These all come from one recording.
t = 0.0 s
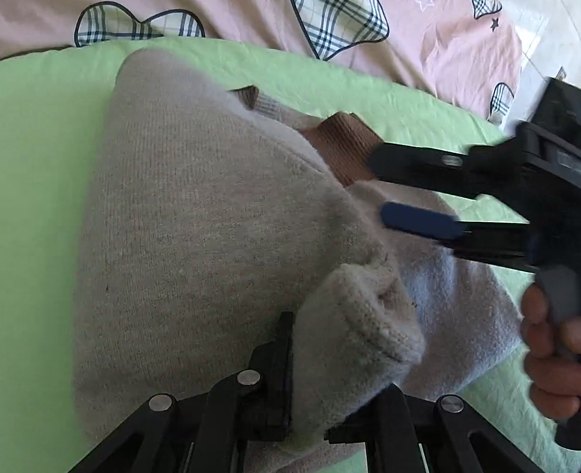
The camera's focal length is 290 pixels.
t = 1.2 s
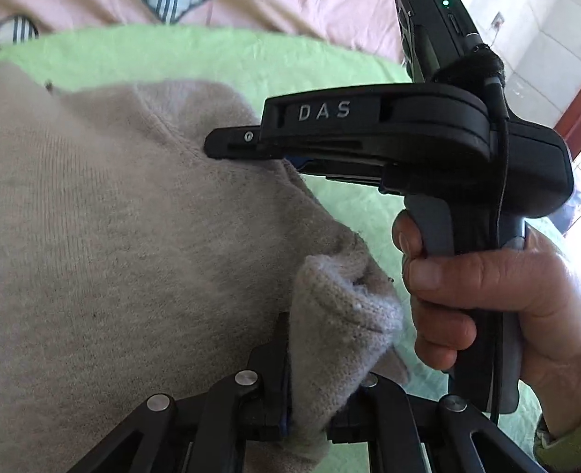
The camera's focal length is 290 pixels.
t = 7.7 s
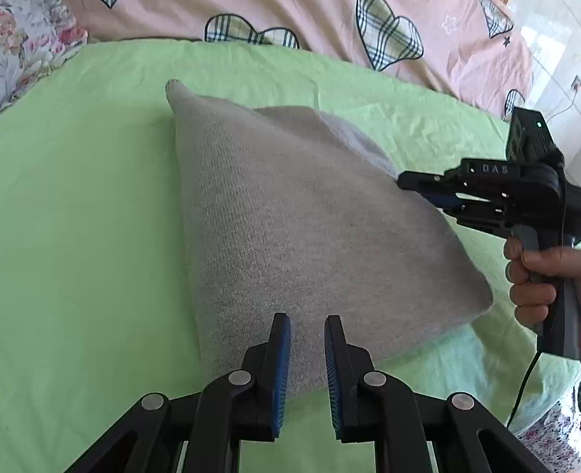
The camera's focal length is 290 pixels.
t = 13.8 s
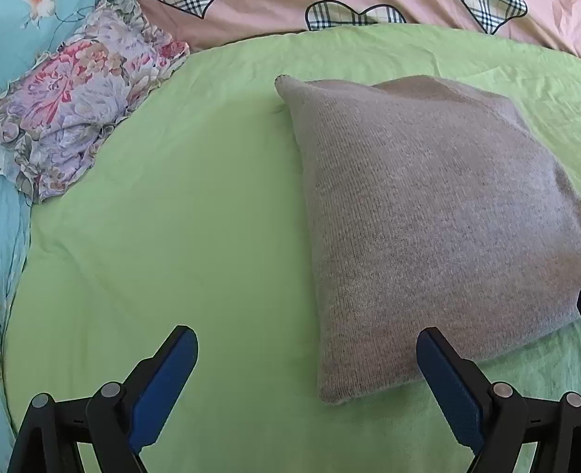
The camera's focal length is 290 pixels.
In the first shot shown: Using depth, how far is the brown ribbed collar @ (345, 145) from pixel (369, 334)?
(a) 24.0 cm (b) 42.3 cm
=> (a)
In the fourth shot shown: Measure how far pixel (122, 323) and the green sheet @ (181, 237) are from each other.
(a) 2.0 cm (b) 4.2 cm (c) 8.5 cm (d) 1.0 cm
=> (c)
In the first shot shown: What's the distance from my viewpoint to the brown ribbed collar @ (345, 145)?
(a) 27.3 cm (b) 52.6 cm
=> (a)
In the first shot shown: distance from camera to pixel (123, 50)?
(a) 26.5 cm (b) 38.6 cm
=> (a)
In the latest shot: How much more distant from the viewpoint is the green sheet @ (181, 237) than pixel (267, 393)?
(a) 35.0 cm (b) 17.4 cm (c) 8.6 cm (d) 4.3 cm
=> (c)
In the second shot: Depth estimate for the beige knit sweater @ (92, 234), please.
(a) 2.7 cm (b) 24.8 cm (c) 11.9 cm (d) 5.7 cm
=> (c)
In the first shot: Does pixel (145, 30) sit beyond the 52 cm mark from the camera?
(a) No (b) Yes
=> (a)
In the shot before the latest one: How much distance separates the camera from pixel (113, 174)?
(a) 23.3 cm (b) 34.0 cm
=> (a)
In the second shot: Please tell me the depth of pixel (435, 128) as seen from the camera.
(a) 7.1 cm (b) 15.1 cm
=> (a)
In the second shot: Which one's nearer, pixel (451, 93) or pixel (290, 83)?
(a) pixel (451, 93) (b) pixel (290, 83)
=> (a)
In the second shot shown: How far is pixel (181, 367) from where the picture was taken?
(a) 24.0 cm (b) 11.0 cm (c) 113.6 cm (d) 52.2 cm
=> (b)
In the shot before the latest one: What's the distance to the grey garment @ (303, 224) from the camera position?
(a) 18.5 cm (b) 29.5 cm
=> (a)
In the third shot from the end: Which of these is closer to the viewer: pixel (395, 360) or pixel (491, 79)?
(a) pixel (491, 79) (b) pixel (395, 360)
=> (a)
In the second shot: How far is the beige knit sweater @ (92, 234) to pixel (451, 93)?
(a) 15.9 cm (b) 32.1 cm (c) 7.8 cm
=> (a)
